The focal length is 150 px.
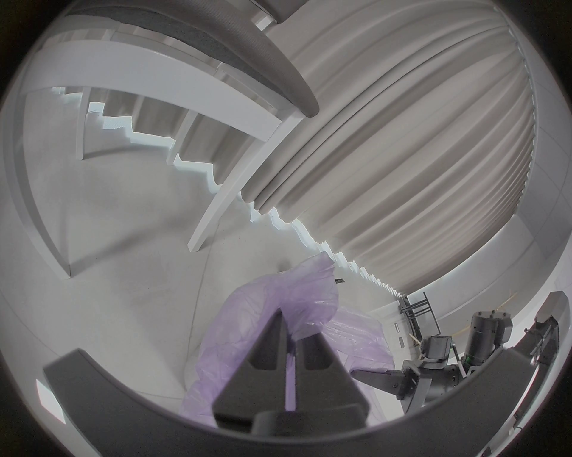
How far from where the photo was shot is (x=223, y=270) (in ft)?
1.48

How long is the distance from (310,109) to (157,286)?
45.4cm

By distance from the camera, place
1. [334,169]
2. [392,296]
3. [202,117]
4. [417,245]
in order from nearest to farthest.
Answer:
[202,117]
[334,169]
[417,245]
[392,296]

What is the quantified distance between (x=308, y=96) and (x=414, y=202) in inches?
37.66

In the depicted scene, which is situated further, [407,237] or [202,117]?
[407,237]

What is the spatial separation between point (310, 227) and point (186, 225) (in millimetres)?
624

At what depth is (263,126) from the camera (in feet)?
0.63

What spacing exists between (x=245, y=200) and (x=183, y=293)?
1.503 feet

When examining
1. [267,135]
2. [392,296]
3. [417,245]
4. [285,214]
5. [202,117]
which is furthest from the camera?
[392,296]

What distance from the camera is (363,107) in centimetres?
39.6

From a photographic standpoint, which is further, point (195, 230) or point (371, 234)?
point (371, 234)

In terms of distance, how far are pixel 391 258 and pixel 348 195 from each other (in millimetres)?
775

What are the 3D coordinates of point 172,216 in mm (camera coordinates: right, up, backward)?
(-345, 38, -407)

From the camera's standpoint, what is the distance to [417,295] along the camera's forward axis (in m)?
1.84

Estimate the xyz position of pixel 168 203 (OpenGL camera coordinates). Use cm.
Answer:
(-37.3, 8.4, -42.0)

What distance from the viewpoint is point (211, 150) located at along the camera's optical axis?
1.802 ft

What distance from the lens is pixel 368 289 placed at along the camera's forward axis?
1.20 m

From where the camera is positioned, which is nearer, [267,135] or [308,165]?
[267,135]

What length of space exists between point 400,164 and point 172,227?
928 millimetres

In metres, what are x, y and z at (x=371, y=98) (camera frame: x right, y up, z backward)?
(0.282, 0.424, -0.366)

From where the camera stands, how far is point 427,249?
41.78 inches

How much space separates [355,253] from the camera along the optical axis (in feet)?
3.31

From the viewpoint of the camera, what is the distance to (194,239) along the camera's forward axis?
0.37m
